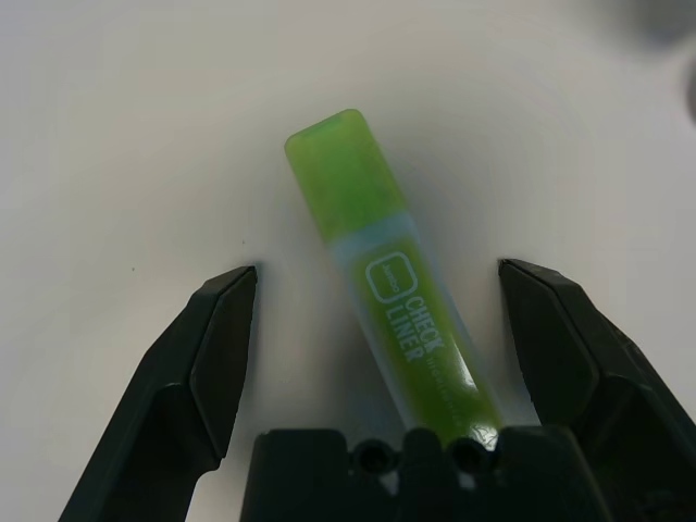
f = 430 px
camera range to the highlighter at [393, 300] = 11.4 cm
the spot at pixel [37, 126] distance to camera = 14.4 cm
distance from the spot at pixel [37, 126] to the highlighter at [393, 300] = 13.2 cm
